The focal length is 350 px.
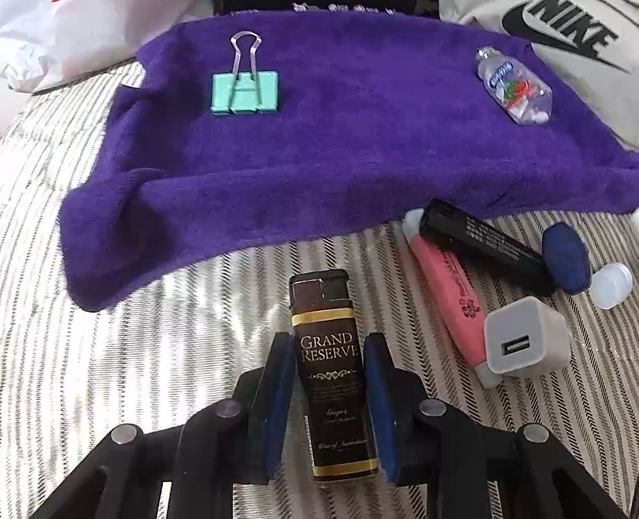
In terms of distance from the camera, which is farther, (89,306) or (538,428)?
(89,306)

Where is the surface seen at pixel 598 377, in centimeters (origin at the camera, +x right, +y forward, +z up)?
(14.1, 12.5, -6.1)

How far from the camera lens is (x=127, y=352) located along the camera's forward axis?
0.416ft

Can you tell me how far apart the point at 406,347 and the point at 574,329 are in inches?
3.75

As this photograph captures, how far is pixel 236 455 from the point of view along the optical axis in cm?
6.6

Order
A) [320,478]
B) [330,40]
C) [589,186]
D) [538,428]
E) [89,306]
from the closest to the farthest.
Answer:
1. [538,428]
2. [320,478]
3. [89,306]
4. [589,186]
5. [330,40]

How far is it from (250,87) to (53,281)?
163 millimetres

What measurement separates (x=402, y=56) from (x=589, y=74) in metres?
0.202

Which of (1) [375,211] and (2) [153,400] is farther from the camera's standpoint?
(1) [375,211]

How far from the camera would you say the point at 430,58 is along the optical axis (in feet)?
0.861

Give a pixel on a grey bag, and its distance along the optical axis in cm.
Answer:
[585, 33], 20.5 cm

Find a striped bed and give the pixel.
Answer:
(52,370)

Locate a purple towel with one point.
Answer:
[362,157]

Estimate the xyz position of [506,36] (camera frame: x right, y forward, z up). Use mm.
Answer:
(188, 256, 225)

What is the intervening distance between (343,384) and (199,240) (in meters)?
0.086

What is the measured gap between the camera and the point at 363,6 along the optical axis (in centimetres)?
29.1

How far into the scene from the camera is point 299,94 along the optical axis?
21.5cm

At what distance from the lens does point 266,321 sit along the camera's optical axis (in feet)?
0.456

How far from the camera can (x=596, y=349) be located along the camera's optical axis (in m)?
0.134

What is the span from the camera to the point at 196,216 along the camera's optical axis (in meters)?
0.135
